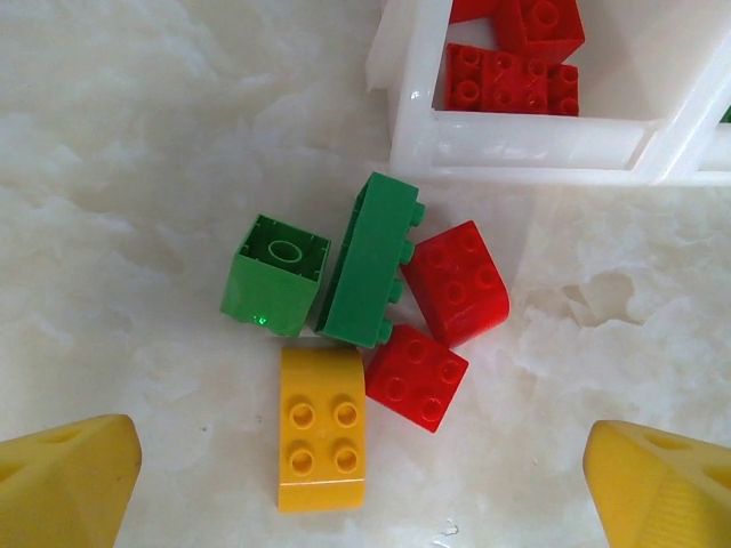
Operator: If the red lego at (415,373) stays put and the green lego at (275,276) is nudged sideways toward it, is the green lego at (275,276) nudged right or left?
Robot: right
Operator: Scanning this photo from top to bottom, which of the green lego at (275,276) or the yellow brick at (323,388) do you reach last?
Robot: the yellow brick
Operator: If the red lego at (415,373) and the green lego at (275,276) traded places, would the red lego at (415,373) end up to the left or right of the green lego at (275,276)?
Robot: left
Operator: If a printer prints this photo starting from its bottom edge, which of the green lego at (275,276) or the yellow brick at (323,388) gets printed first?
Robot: the yellow brick
